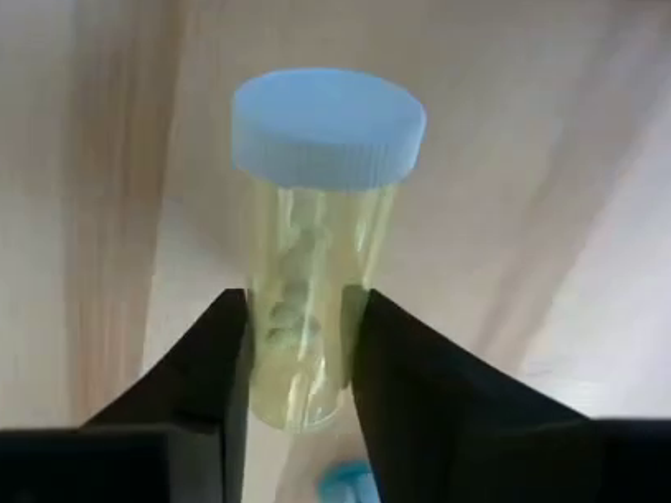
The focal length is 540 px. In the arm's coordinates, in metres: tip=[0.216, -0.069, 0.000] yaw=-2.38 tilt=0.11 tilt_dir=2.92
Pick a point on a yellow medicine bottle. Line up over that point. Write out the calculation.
Yellow medicine bottle: at (312, 246)
Where the gripper would land: (311, 315)
Gap right in the image ≈ -0.002 m
Gap up in the image ≈ 0.021 m
Image right, in the arm's axes = (cos(yaw), sin(yaw)) = (cos(-2.38), sin(-2.38)) = (-0.724, -0.690)
Image up, in the arm's axes = (-sin(yaw), cos(yaw)) = (0.690, -0.724)
Move = gap right · image right + gap up · image up = -0.002 · (-0.724, -0.690) + 0.021 · (0.690, -0.724) = (0.016, -0.014) m
New position = tip + move = (0.216, -0.069) + (0.016, -0.014) = (0.232, -0.083) m
Length of the move = √(0.016² + (-0.014)²) = 0.021 m
Lined up to begin with (within 0.02 m)? 0.021 ≥ 0.02, so no
